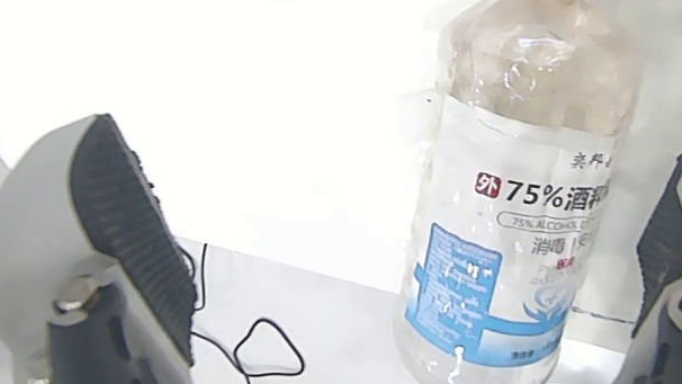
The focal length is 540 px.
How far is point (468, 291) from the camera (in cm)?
17.7
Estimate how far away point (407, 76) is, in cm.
22.6
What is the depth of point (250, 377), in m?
1.244
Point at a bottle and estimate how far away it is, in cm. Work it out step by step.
Position in the image: (538, 69)
Opposite edges: (437, 132), (614, 161)
Span in pixels = sqrt((614 - 437)^2 + (161 - 132)^2) = 179 px
Actual span ≈ 5.5 cm
Distance = focal length * actual span / span in pixels = 540 * 5.5 / 179 = 16.6 cm
